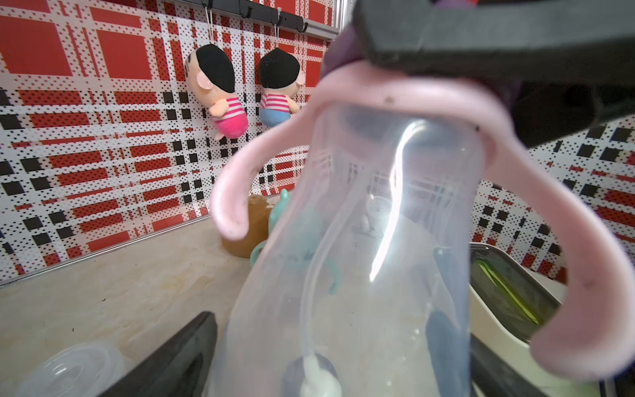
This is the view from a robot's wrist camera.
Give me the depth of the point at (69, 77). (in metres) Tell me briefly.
The estimated depth of the point at (69, 77) from the camera is 0.381 metres.
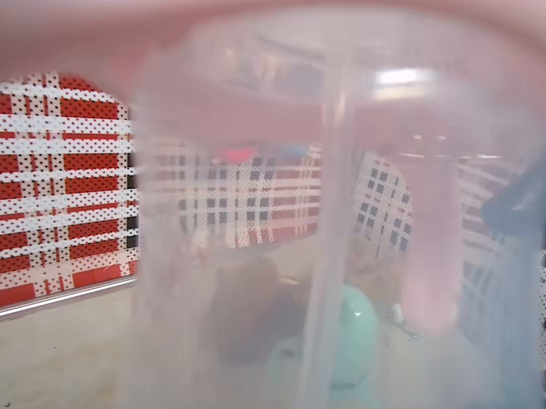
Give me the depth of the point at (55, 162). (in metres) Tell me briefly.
The estimated depth of the point at (55, 162) from the camera is 0.501 metres.
